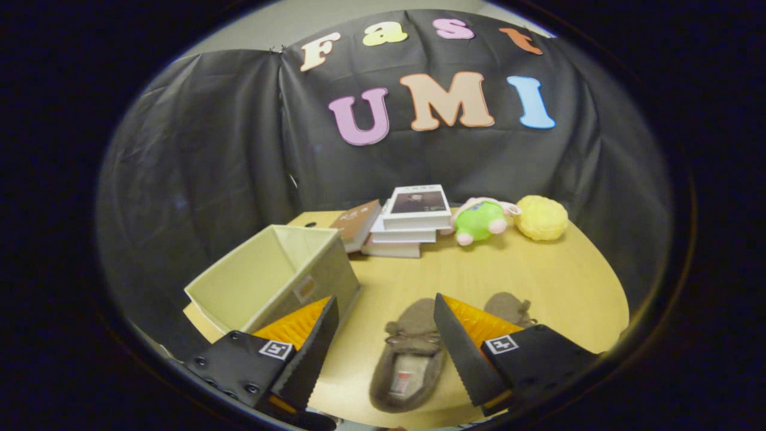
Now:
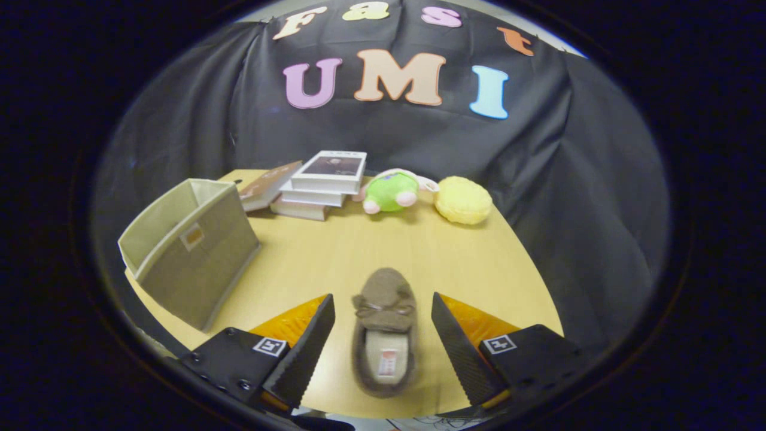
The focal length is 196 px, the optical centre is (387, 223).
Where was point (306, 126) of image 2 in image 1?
[367, 162]
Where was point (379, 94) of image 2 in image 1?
[435, 122]
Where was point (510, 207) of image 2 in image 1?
[577, 215]
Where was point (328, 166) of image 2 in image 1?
[412, 203]
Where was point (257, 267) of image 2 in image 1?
[359, 310]
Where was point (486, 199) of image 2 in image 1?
[563, 213]
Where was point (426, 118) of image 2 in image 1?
[484, 139]
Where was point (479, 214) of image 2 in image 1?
[560, 229]
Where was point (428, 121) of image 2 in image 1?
[486, 142]
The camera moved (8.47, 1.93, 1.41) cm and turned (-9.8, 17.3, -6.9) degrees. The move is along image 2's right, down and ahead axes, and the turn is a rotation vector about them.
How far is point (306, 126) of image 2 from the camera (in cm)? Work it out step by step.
Same point in image 1: (367, 162)
Lens distortion: too large to triangulate
Estimated depth ≈ 72.0 cm
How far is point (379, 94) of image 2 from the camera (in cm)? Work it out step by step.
Same point in image 1: (435, 122)
Lens distortion: too large to triangulate
Estimated depth ≈ 61.7 cm
